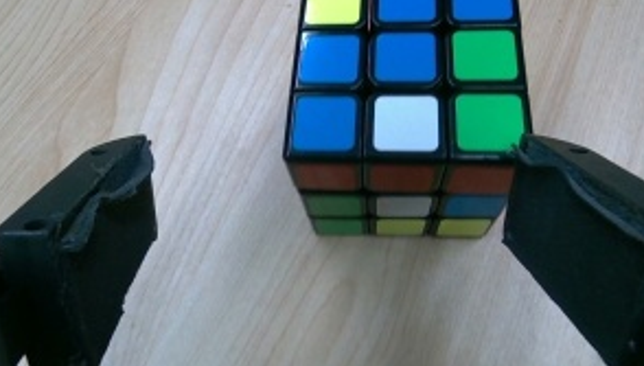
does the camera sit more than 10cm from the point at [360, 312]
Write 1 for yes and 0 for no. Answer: 1
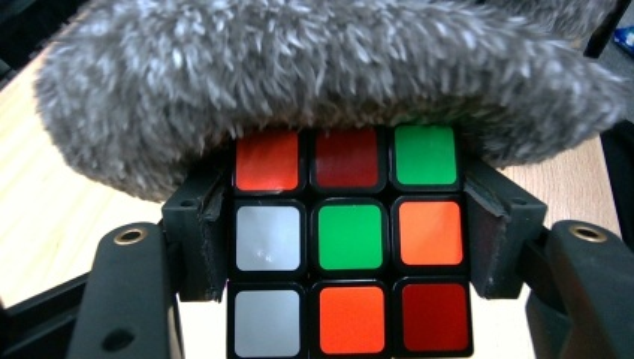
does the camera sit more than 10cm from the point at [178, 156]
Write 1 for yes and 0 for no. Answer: 0
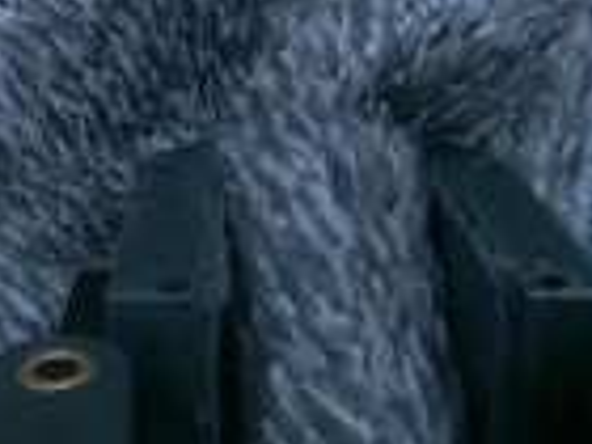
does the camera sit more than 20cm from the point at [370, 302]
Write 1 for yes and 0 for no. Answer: 0
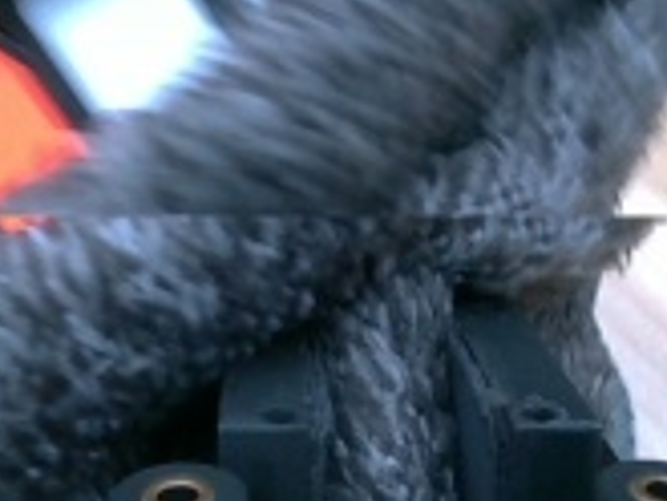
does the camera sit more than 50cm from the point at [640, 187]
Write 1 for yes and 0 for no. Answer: 0
